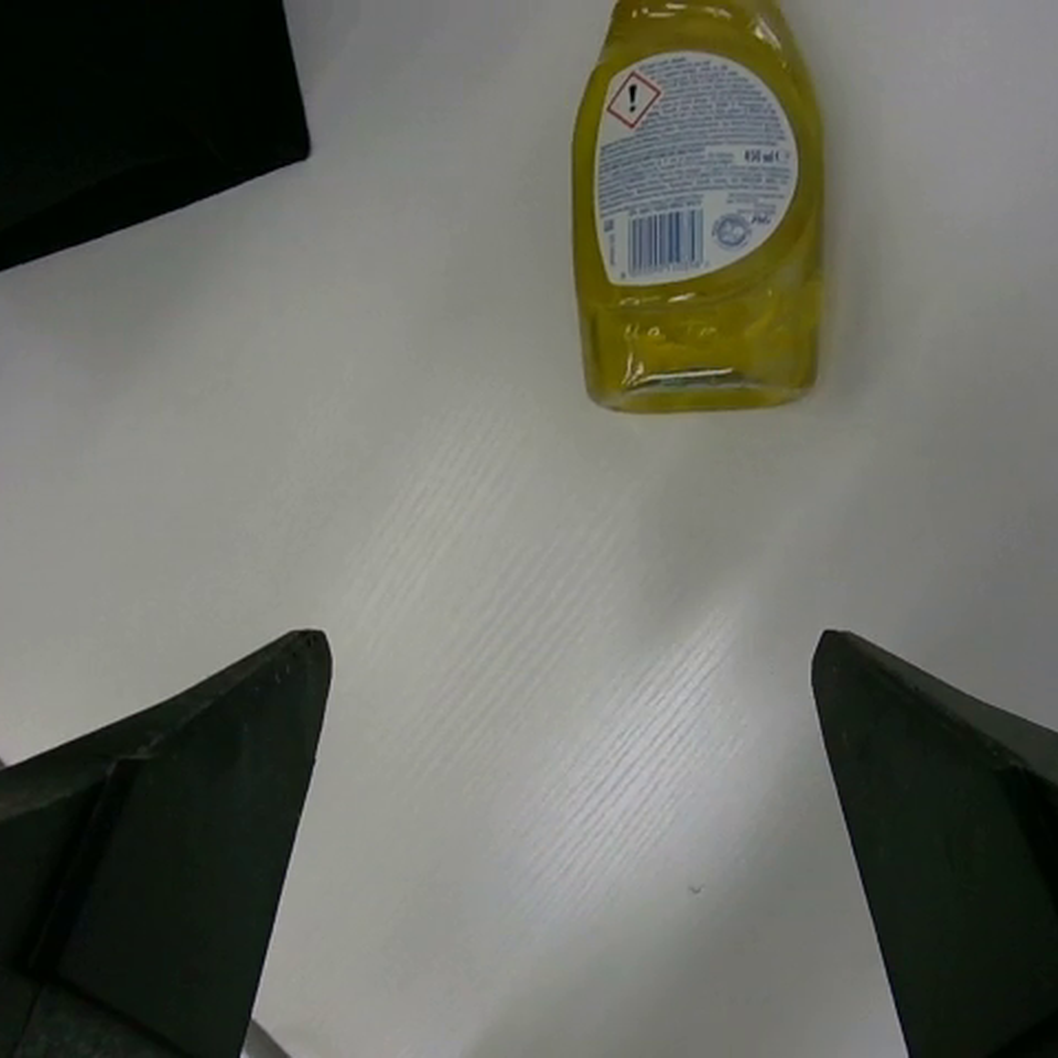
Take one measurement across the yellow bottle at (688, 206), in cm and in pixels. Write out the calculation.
Physical size ≈ 8.9 cm
Edge pixels: (574, 206), (821, 206)
Size in the image = 821 − 574 = 247 px
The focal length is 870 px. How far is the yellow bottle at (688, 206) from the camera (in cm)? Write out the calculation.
Distance = focal length × physical size ÷ size in the image = 870 × 8.9 ÷ 247 = 31.3 cm
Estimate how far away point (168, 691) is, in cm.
40.8
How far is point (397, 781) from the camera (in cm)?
37.7
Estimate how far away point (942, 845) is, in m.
0.10
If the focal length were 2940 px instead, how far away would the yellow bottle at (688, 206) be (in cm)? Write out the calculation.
Distance = focal length × physical size ÷ size in the image = 2940 × 8.9 ÷ 247 = 105.9 cm
